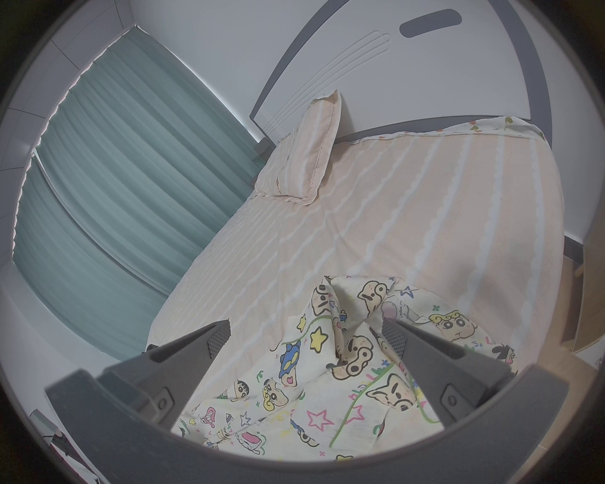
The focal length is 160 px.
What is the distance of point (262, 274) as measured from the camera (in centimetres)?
40.7

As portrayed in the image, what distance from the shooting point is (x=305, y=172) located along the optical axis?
1.666 ft

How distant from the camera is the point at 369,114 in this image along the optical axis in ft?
1.47

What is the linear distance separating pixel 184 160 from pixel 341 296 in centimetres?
163.9

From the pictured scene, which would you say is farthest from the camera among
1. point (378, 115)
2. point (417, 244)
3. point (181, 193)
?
point (181, 193)

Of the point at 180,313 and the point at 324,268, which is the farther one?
the point at 180,313

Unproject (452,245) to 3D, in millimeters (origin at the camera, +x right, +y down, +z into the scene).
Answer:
(200, 4, 168)

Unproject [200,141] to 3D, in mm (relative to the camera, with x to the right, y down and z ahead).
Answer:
(-904, -900, 1172)

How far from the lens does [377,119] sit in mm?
440

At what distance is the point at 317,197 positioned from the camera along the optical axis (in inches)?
18.72

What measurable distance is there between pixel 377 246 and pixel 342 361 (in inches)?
7.05

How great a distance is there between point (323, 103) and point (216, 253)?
2.861 ft

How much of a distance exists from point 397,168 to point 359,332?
363 millimetres

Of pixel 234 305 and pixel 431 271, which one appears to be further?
pixel 234 305

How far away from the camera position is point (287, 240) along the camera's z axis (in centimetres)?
42.6

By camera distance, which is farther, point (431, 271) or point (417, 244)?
point (417, 244)

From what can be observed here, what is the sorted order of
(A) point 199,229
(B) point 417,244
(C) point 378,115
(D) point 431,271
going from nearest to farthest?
(D) point 431,271 < (B) point 417,244 < (C) point 378,115 < (A) point 199,229

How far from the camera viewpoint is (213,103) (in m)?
1.10

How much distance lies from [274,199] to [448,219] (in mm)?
644

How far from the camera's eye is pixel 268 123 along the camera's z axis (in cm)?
95.3

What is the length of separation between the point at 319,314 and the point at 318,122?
60.1 centimetres

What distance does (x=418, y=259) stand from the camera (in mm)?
192

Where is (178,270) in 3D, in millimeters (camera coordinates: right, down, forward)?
(-1226, 284, 1377)
